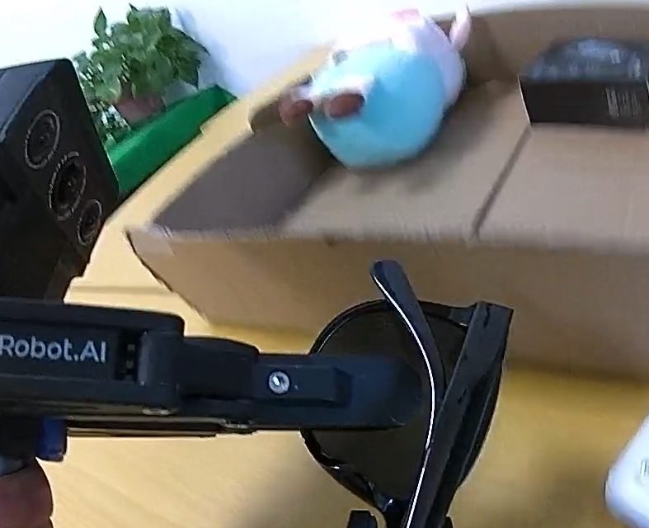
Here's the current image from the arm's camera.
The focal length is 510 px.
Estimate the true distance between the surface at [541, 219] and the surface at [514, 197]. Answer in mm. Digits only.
32
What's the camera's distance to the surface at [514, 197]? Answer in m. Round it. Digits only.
0.30
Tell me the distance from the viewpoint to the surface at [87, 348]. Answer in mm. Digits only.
79
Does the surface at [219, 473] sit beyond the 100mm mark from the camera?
yes
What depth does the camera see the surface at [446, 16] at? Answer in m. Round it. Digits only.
0.44
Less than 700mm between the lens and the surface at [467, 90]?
yes
